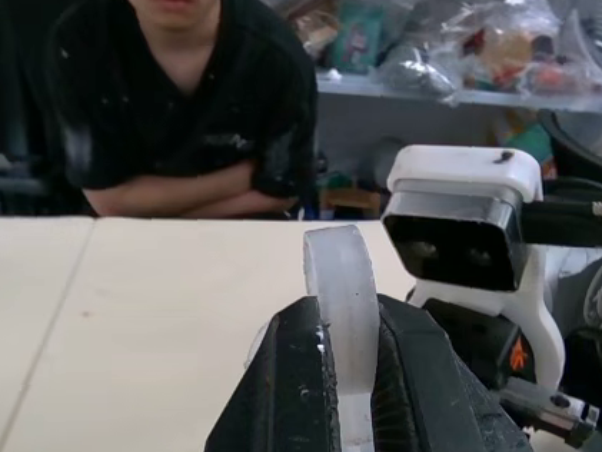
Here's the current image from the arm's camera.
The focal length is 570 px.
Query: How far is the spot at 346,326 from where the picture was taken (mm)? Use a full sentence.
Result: The range from the camera to the spot at 346,326 is 89 mm.
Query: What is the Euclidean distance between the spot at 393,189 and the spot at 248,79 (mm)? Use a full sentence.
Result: The distance separating the spot at 393,189 and the spot at 248,79 is roughly 734 mm.
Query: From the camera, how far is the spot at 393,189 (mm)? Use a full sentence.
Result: Relative to the camera, the spot at 393,189 sits at a depth of 197 mm.
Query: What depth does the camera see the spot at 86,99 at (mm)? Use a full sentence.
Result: The estimated depth of the spot at 86,99 from the camera is 878 mm.
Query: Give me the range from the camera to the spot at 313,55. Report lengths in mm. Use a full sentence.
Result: The camera is separated from the spot at 313,55 by 1499 mm.
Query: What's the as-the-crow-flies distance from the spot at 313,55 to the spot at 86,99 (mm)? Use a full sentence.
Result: Measured point to point, the spot at 313,55 and the spot at 86,99 are 760 mm apart.
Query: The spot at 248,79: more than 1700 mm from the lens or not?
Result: no
